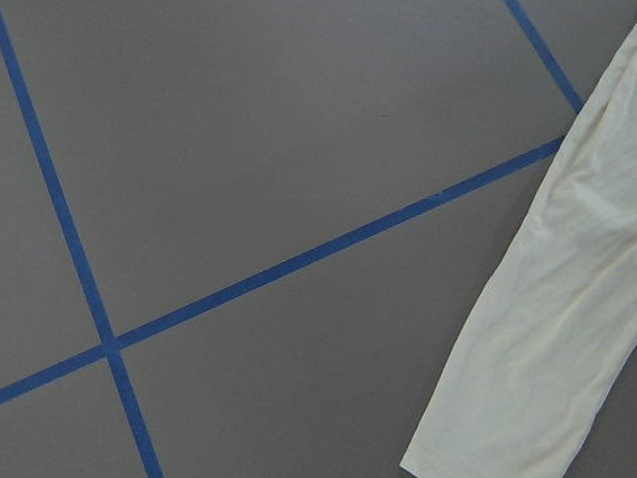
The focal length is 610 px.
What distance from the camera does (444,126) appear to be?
18.96 inches

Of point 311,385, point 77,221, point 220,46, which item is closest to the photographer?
point 311,385

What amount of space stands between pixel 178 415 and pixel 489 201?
27.7cm

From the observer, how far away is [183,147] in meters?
0.47

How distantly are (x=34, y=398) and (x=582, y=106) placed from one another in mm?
468

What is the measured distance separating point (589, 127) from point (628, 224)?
8.0 cm

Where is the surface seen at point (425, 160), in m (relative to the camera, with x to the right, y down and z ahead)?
(0.083, -0.061, 0.474)

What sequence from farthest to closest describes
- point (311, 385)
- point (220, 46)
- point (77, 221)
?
point (220, 46), point (77, 221), point (311, 385)

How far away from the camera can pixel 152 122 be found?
0.48 meters

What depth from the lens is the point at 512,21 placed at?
19.90 inches

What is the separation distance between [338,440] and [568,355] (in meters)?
0.17

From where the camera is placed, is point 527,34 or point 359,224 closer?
point 359,224

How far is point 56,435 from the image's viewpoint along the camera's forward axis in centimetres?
42.1

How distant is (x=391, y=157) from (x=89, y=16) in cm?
28.3

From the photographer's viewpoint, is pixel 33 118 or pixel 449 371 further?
pixel 33 118

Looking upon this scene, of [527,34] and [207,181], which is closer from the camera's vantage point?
[207,181]

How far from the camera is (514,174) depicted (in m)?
0.47

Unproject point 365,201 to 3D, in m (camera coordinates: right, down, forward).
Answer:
(0.036, -0.029, 0.465)

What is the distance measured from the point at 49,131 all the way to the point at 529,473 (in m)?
0.43

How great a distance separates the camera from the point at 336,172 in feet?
1.55

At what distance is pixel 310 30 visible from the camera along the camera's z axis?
502 millimetres

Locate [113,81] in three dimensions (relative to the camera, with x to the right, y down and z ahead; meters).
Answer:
(-0.168, -0.129, 0.489)

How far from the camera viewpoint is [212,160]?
0.47 meters
